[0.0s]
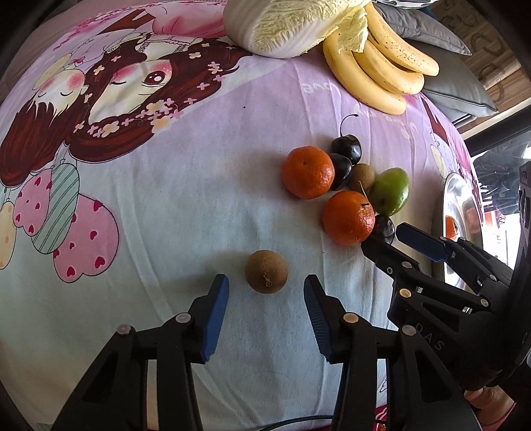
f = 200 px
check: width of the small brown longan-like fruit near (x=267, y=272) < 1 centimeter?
No.
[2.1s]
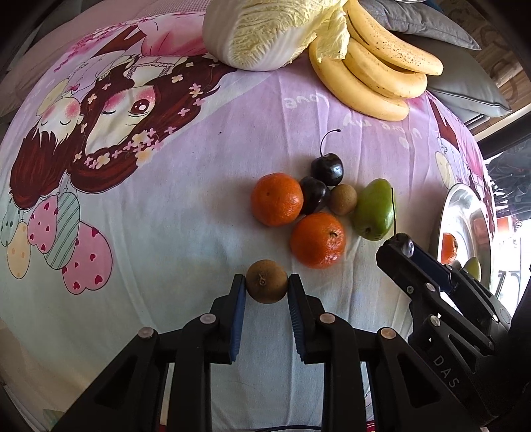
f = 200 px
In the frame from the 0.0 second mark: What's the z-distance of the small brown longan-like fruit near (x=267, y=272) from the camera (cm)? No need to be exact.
Along the camera's viewing axis, the small brown longan-like fruit near (x=267, y=272) is 11 centimeters out.
